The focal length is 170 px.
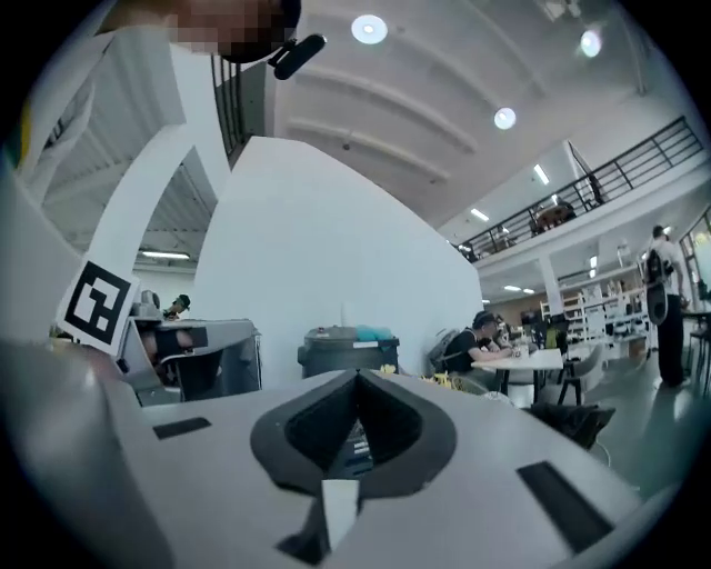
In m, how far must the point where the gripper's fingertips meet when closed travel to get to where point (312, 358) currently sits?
0.807

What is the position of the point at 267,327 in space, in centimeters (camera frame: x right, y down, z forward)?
(-77.8, 36.1, 133.2)

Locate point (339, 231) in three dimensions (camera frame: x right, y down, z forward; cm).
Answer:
(-19.9, -60.2, 182.0)

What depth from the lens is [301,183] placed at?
5.931 ft

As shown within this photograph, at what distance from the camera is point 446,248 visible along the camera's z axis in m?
2.541

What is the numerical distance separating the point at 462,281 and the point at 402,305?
139.5 centimetres

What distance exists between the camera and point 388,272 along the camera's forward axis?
6.335 ft

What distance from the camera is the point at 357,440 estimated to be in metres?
0.703

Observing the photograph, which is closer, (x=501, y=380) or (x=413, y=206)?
(x=501, y=380)

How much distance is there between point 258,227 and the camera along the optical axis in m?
1.510

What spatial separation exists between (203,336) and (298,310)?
140.4 centimetres

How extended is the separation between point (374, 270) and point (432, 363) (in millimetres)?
1290

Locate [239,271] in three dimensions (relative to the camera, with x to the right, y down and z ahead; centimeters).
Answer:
(-108.0, -12.8, 135.7)

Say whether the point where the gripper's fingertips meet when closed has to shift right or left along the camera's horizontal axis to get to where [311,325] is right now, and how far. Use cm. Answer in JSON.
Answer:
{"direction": "left", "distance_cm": 40.5}

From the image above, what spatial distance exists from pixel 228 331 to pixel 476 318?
76.15 inches

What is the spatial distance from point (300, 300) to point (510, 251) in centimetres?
512.8

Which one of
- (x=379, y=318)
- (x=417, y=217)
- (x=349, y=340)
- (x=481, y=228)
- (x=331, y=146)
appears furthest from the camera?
(x=481, y=228)

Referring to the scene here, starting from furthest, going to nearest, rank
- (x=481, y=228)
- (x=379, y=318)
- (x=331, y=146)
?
(x=481, y=228) → (x=331, y=146) → (x=379, y=318)

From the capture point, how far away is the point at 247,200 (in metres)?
1.526

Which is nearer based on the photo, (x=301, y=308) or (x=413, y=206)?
(x=301, y=308)

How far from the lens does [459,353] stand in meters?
1.470

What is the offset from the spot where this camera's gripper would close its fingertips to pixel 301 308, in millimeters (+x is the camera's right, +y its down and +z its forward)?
(-498, 154, 1371)

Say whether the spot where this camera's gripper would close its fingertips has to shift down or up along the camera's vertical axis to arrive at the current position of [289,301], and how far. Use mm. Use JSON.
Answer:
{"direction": "down", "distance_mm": 93}

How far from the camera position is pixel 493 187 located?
3843mm

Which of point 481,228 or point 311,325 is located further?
point 481,228

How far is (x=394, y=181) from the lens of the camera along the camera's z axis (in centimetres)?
525.5

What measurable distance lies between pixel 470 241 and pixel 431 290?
14.633 feet
